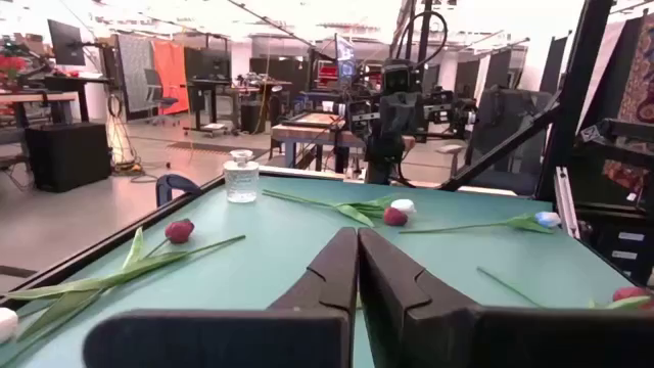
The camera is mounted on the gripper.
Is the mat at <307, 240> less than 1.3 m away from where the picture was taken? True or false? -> true
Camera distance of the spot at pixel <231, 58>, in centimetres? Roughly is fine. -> 500 cm
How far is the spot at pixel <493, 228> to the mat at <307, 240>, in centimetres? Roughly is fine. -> 35 cm
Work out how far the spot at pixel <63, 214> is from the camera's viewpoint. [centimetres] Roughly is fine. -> 259 cm
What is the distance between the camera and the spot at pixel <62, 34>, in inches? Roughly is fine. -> 137 in
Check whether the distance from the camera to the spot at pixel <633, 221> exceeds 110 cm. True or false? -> false
